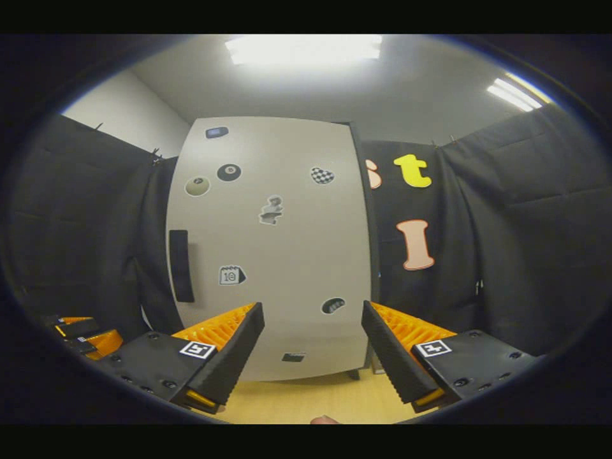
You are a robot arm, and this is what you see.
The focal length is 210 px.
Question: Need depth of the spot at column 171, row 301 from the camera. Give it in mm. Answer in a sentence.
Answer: The spot at column 171, row 301 appears at a camera distance of 655 millimeters.

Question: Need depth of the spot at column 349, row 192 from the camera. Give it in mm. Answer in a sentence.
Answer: The spot at column 349, row 192 appears at a camera distance of 369 millimeters.

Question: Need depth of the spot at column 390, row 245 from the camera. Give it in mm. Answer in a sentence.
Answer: The spot at column 390, row 245 appears at a camera distance of 873 millimeters.

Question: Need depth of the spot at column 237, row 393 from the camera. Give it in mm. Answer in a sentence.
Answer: The spot at column 237, row 393 appears at a camera distance of 402 millimeters.

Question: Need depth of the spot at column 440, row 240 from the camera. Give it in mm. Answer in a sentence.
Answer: The spot at column 440, row 240 appears at a camera distance of 834 millimeters.

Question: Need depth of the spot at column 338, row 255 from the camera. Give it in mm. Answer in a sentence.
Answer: The spot at column 338, row 255 appears at a camera distance of 342 millimeters.

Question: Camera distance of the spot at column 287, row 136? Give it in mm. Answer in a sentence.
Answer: The spot at column 287, row 136 lies at roughly 373 millimeters from the camera.

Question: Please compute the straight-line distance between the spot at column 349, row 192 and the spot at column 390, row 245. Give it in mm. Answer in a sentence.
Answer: The Euclidean distance from the spot at column 349, row 192 to the spot at column 390, row 245 measures 603 millimeters.

